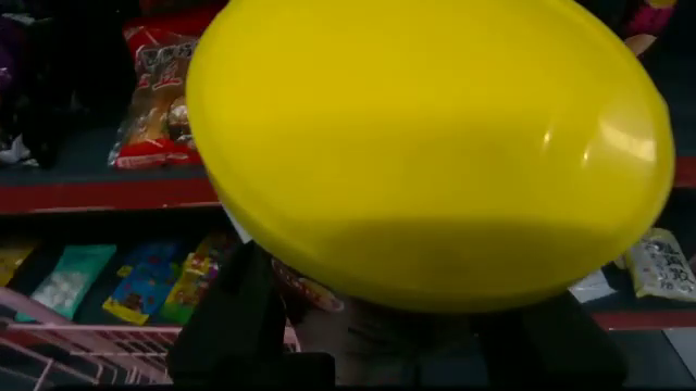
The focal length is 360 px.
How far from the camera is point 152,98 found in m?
0.524

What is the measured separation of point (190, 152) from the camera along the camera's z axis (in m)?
0.499

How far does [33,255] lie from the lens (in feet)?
2.950

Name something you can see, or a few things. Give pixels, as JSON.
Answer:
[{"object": "yellow-lidded can", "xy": [435, 141]}]

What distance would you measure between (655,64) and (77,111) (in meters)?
1.028

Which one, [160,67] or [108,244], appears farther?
[108,244]

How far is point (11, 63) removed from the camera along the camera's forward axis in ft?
1.670

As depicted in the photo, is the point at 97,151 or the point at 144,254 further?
the point at 144,254

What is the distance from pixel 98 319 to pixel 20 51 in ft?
1.816

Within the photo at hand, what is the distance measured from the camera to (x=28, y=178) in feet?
1.719

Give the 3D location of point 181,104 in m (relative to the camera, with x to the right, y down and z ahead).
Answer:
(-0.242, -0.136, 0.502)

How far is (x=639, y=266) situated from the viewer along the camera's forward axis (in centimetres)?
79.3

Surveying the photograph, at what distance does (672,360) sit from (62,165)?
161.1 centimetres

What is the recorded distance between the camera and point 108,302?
0.801m

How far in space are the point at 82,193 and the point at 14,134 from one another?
0.134 meters

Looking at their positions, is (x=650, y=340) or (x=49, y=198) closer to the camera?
(x=49, y=198)

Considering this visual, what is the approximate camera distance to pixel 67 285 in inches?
31.72

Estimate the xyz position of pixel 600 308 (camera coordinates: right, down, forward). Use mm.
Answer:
(519, 227, 745)
